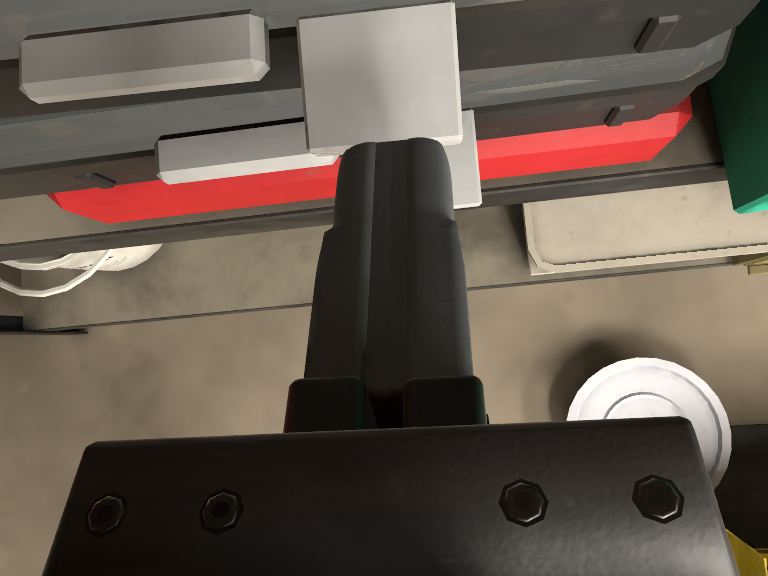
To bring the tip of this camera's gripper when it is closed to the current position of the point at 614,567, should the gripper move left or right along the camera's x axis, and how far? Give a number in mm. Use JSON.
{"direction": "right", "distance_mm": 19}

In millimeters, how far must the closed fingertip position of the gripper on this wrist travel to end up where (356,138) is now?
39

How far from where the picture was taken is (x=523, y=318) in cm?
113.5

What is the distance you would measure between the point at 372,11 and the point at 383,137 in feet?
0.101

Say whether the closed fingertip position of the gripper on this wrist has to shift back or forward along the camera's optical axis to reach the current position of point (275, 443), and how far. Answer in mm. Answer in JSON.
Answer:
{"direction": "back", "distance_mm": 56}

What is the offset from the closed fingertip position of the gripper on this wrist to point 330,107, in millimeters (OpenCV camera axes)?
(-16, -23, 35)

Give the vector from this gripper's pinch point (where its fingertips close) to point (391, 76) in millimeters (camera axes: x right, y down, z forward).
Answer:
(-1, -30, 32)

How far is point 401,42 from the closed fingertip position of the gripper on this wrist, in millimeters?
49

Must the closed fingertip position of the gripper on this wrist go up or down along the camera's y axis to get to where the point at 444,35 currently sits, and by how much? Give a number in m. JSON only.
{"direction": "up", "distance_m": 0.039}

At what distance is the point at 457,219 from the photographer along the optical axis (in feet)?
3.337

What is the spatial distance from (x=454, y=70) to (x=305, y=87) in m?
0.038

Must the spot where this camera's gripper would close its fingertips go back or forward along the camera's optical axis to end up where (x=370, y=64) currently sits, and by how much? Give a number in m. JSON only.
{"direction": "forward", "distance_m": 0.033}

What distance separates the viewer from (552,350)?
1.125 meters

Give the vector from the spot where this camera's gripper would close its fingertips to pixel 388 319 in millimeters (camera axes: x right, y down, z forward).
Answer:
(-2, 28, -33)

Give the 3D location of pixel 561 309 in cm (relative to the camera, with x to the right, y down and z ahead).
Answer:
(31.1, 3.8, 112.8)

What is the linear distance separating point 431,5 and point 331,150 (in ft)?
0.141

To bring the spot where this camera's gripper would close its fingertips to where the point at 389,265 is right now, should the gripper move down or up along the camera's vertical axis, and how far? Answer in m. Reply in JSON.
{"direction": "down", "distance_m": 0.019}

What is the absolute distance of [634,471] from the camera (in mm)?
65

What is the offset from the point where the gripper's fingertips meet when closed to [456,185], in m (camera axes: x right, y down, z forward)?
(0.023, -0.013, 0.099)

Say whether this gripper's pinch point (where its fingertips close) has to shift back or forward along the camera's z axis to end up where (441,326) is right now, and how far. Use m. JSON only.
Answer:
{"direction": "back", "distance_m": 0.037}
